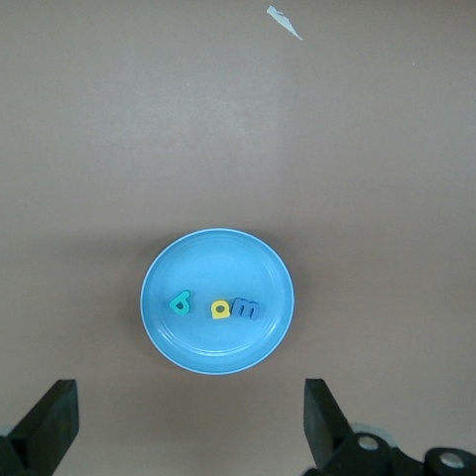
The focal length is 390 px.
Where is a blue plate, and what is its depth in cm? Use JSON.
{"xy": [216, 263], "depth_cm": 50.4}
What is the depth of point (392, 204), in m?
0.507
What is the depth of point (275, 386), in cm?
54.7
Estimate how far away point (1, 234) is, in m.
0.486
